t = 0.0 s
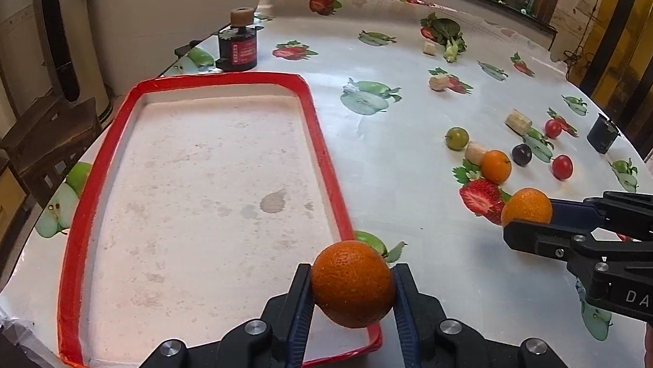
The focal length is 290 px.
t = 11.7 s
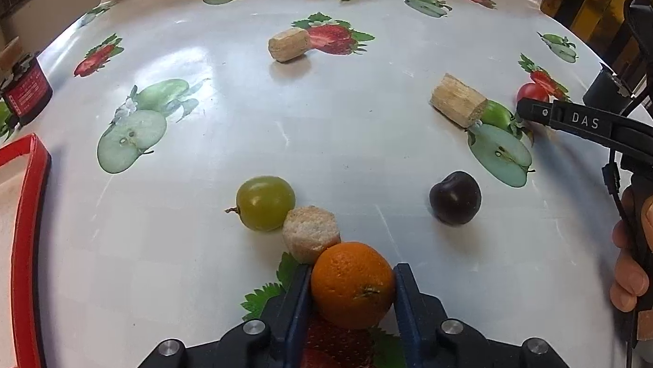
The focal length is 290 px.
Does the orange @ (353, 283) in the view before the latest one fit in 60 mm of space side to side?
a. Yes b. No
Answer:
a
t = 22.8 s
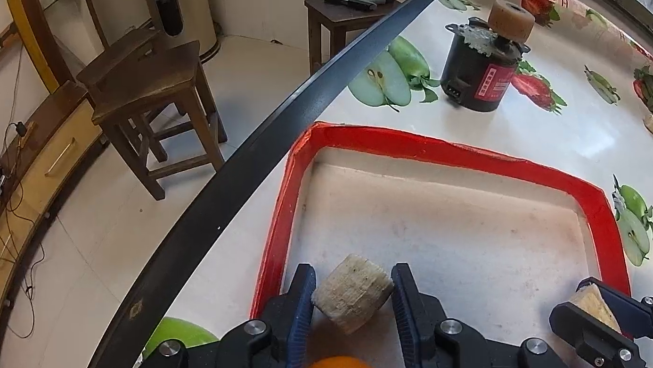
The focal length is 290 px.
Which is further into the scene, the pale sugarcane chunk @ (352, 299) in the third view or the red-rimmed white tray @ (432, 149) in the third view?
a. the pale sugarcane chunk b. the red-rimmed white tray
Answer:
b
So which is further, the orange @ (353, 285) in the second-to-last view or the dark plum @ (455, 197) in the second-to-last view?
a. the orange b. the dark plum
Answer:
b
